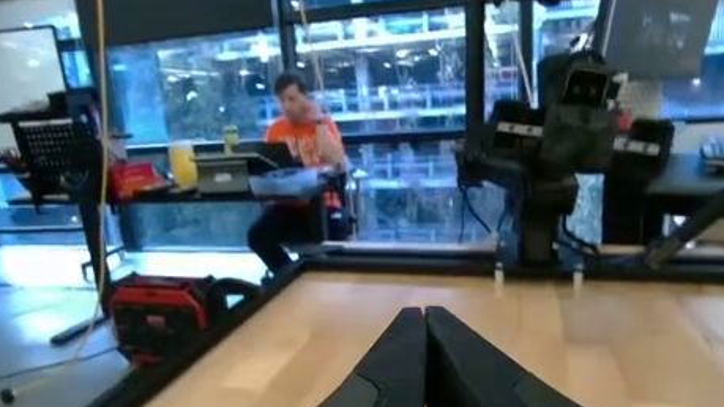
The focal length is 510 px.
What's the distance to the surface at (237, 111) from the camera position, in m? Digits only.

3.489

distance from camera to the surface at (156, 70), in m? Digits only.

3.565

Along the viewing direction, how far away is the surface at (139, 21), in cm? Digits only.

339.7

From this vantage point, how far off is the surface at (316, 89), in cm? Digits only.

332.9

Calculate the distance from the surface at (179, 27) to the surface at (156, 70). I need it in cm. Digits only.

38.5

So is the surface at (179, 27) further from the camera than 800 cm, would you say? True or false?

False

